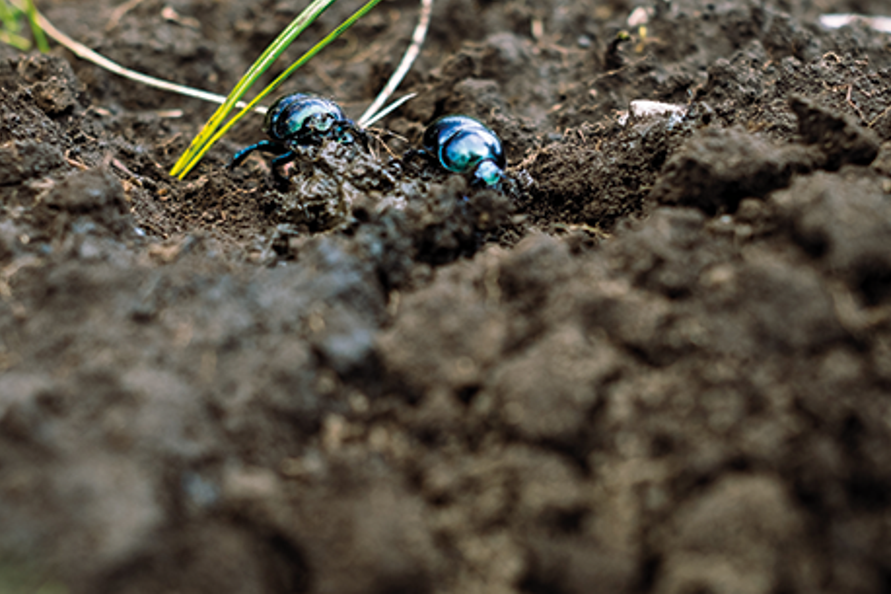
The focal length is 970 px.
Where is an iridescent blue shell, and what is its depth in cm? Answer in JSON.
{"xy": [465, 148], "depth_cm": 16.4}
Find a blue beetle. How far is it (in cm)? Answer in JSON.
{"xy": [300, 127], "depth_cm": 17.1}
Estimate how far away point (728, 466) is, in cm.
11.1
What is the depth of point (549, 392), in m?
0.116
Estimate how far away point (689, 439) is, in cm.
11.2
